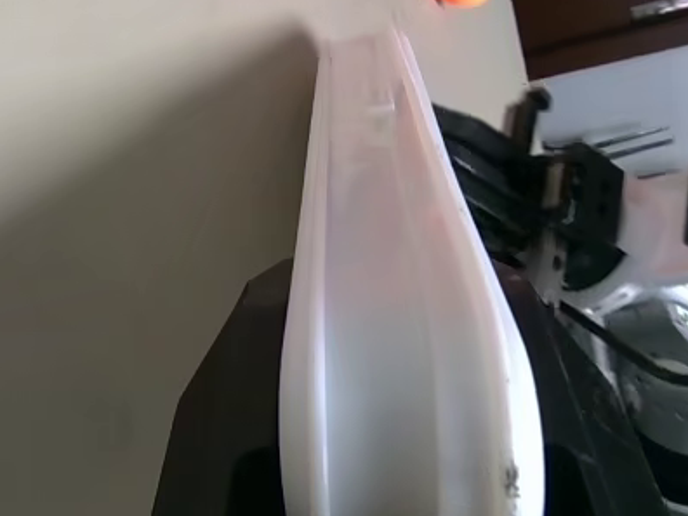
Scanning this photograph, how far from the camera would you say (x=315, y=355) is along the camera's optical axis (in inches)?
3.24

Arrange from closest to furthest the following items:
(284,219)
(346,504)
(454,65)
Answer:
1. (346,504)
2. (284,219)
3. (454,65)

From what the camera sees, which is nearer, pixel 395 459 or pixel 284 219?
pixel 395 459

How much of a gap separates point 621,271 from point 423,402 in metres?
0.233

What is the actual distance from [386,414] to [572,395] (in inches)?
0.92

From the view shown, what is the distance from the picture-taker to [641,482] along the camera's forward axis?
0.073 metres

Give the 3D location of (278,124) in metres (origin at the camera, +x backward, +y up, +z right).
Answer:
(-0.217, 0.042, -0.021)

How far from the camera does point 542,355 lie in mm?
90

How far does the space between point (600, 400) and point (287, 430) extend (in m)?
0.038

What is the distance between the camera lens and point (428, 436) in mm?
78

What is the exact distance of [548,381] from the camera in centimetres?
8.6

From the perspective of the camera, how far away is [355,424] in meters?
0.079

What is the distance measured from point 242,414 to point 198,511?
1.4 cm

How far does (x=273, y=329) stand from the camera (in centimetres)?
9.5

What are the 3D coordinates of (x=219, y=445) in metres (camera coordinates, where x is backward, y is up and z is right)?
(-0.078, -0.021, -0.014)

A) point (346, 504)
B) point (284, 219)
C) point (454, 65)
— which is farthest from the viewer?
point (454, 65)

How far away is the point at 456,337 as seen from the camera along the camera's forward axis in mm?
84

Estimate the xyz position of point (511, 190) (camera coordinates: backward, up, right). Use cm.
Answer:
(-28.1, 2.8, 6.8)

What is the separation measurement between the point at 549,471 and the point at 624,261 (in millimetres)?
229

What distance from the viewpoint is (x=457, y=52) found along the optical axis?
0.453m

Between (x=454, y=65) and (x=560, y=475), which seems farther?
(x=454, y=65)

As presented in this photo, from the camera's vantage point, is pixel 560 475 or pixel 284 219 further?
pixel 284 219

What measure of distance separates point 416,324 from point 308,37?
0.179m
